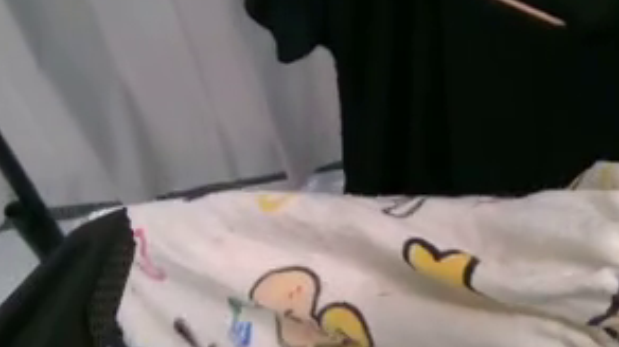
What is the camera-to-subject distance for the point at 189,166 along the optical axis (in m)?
1.703

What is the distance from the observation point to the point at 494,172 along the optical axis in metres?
0.710

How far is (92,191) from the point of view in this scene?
1.681 meters

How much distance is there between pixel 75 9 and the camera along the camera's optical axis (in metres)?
1.403

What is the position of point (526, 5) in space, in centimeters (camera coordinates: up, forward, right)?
(13.4, 56.2, 17.6)

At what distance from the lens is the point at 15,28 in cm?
133.3

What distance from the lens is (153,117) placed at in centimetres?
161.6

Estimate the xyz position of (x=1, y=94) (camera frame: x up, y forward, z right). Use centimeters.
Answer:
(15.9, 147.1, -63.6)

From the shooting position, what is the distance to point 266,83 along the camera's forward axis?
1537 mm

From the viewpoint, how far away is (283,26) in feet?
2.595

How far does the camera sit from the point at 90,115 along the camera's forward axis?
152.0 centimetres

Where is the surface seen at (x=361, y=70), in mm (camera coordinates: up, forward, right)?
(109, 766, 58)
